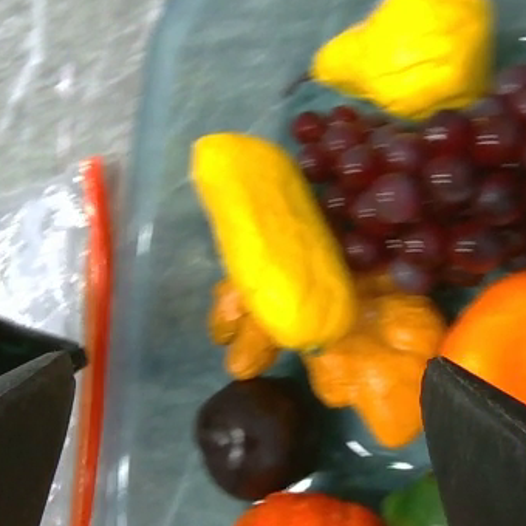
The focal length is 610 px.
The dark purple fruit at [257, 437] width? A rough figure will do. Around 60 millimetres
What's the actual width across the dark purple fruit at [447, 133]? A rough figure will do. Around 18 millimetres
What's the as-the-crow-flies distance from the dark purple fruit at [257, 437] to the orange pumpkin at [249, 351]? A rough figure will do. Around 42 millimetres
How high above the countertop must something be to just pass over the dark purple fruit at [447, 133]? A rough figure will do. Around 71 millimetres
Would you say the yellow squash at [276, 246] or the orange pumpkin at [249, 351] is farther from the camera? The orange pumpkin
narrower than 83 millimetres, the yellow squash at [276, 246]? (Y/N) Y
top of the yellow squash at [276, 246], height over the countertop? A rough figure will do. Around 81 millimetres
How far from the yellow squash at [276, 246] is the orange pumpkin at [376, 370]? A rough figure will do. Around 74 millimetres
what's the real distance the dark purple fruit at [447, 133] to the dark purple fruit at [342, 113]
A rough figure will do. Around 78 millimetres
